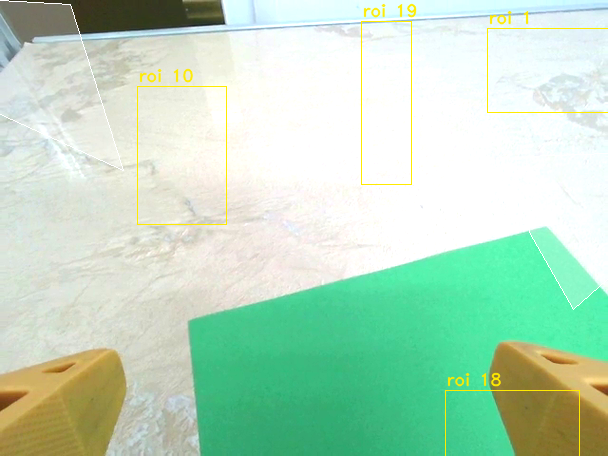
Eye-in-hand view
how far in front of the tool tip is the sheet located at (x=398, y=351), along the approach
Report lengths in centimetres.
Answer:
5.3 cm
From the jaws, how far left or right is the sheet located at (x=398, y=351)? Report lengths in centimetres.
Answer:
right by 4.2 cm
